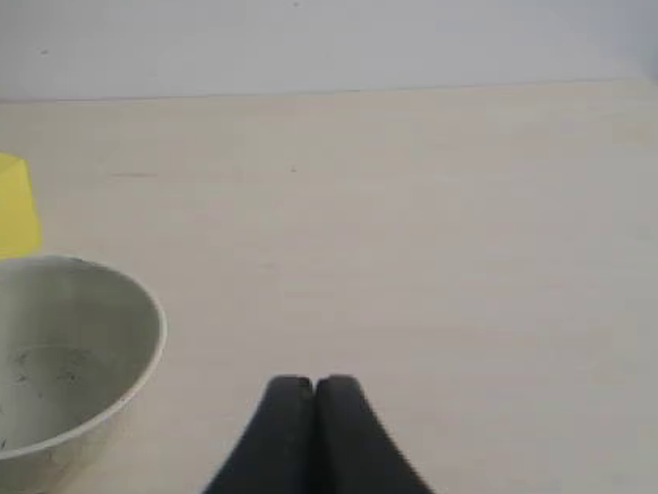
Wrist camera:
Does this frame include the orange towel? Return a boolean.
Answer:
False
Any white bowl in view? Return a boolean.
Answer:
True
